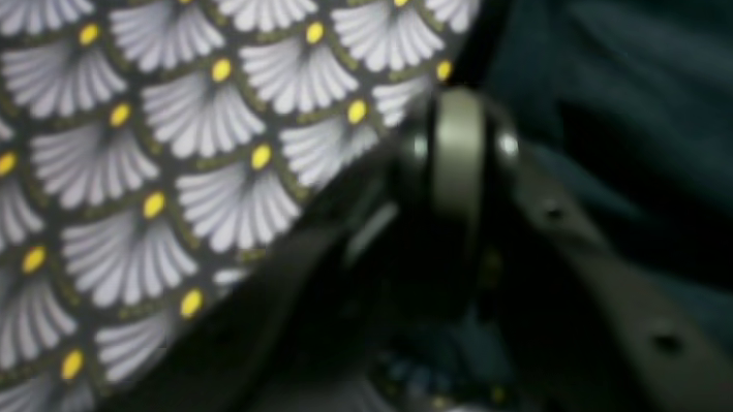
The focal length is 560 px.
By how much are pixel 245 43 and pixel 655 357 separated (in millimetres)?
134

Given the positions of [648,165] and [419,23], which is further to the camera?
[419,23]

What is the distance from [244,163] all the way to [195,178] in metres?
0.012

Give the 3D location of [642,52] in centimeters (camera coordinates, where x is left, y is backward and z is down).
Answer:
(-7.4, -13.9, -4.1)

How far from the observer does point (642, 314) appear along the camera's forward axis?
65 millimetres

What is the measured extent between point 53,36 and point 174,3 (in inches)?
1.25

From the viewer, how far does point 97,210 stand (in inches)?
5.78

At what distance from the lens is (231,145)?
0.498 ft

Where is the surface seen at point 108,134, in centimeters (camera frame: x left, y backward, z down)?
(6.5, -15.2, -1.9)

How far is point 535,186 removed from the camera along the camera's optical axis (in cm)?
9.2

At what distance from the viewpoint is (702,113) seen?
0.446 ft

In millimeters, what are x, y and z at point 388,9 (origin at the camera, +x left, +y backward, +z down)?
(-7, -162, -58)

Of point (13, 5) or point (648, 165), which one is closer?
point (648, 165)

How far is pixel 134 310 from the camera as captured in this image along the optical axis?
14.1 cm

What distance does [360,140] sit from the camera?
0.153m

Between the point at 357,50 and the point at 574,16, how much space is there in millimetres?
61

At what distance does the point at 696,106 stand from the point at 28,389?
173 millimetres

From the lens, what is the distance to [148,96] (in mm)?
154

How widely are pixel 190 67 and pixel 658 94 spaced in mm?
125

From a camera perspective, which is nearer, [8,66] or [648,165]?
[648,165]

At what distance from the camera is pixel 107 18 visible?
0.525 feet
